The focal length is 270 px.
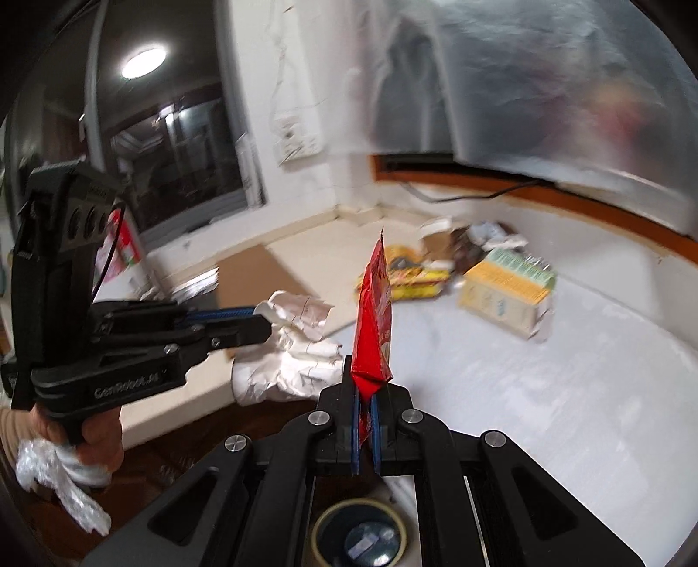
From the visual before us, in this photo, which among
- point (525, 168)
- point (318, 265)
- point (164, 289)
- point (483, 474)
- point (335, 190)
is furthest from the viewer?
point (335, 190)

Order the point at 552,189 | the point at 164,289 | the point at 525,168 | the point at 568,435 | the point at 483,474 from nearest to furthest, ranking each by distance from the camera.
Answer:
the point at 483,474 → the point at 568,435 → the point at 525,168 → the point at 552,189 → the point at 164,289

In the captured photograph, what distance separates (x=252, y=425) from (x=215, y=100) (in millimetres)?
984

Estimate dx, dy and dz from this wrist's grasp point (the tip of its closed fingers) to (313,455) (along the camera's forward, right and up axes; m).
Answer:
(-0.062, -0.015, -0.008)

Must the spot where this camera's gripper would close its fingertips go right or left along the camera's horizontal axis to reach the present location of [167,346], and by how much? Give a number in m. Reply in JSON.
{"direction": "left", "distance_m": 0.094}

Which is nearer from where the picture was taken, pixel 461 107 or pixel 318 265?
pixel 461 107

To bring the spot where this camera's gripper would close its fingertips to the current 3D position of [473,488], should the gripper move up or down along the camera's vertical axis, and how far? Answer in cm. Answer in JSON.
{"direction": "down", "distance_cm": 2.1}

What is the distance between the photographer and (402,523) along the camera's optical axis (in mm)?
482

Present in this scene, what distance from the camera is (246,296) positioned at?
48.9 centimetres

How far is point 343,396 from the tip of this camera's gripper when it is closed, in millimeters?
38

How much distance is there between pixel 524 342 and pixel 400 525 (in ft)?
1.78

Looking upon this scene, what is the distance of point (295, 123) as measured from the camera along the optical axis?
69.4 centimetres

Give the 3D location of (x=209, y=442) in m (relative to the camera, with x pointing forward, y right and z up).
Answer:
(0.345, -0.248, -0.234)

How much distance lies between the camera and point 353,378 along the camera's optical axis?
9.9 centimetres

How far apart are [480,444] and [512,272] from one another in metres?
0.30

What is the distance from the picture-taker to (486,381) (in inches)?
9.81

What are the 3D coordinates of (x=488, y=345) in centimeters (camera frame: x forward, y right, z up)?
(29.1, 15.2, -5.4)

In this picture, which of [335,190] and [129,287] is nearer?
[129,287]

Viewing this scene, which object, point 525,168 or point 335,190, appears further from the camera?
point 335,190

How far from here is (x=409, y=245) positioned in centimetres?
58.0

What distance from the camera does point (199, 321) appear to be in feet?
0.47

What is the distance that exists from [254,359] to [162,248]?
777mm

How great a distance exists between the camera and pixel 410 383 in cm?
27.0

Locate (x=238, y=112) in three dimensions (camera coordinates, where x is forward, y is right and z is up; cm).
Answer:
(69.0, -42.1, 64.3)

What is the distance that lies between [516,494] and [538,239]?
47.1 cm

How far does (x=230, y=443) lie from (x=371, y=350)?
0.190 feet

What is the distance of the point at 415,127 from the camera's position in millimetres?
460
